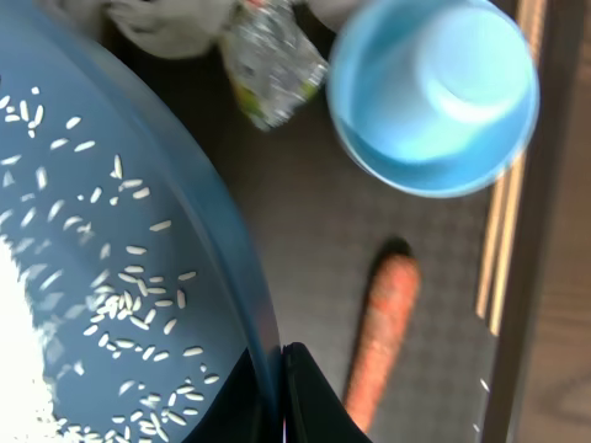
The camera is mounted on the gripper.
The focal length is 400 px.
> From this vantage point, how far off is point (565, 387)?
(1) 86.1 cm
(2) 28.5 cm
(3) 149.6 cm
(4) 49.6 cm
(2)
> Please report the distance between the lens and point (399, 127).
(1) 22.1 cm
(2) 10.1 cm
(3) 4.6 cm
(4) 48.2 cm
(1)
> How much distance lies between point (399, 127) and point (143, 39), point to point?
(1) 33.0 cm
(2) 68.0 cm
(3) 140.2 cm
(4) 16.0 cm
(4)
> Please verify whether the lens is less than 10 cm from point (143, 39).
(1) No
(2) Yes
(1)
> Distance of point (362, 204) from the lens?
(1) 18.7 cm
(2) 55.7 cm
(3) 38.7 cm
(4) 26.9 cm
(4)
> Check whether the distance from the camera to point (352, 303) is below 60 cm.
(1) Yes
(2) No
(1)
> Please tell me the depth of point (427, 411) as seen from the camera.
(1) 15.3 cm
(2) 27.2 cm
(2)
